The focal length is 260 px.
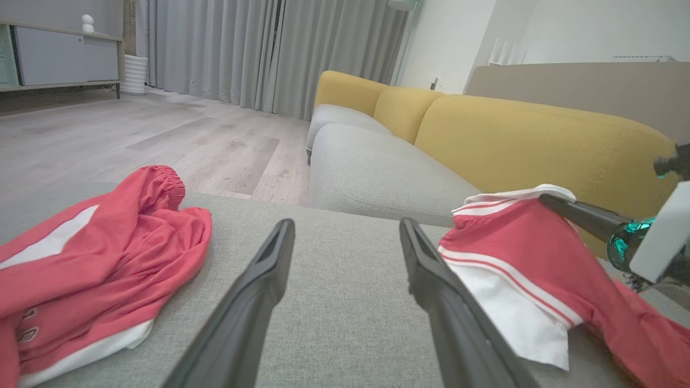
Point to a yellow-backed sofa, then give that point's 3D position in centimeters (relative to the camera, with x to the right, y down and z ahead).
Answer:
[512, 140], at (57.5, -22.4, 89.3)

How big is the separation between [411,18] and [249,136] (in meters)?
2.480

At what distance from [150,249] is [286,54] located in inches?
142.18

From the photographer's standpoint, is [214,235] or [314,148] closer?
[214,235]

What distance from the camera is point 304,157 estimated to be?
1978 mm

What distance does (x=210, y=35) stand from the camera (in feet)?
9.922

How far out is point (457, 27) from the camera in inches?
78.24

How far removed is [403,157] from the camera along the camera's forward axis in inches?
38.86

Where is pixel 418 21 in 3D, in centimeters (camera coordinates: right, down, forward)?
(80.9, -203.0, 284.5)

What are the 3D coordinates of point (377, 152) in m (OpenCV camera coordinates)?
(0.116, -0.194, 0.953)

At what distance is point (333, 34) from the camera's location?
318.3 centimetres

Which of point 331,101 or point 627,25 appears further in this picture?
point 331,101

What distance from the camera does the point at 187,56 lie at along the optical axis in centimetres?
307.9

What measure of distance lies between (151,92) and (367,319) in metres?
3.611

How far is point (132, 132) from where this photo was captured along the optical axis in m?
1.602

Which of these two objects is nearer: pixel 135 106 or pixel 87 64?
pixel 87 64

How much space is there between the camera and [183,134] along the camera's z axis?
5.872 feet

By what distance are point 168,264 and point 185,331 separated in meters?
0.056
